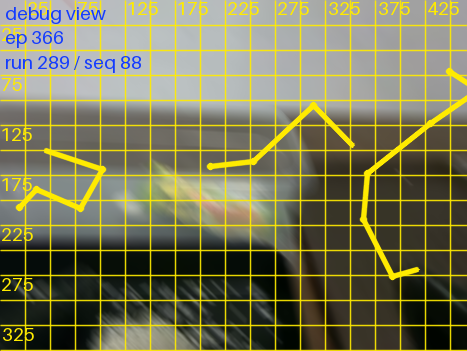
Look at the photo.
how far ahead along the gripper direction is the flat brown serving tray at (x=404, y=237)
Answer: 21.4 cm
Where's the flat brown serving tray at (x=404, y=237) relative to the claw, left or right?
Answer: right
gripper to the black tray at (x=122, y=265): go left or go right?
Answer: left
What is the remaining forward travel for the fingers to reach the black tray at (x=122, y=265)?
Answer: 13.6 cm
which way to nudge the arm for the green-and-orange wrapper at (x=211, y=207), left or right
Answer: left
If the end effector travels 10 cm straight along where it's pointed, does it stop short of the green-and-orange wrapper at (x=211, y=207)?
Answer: yep
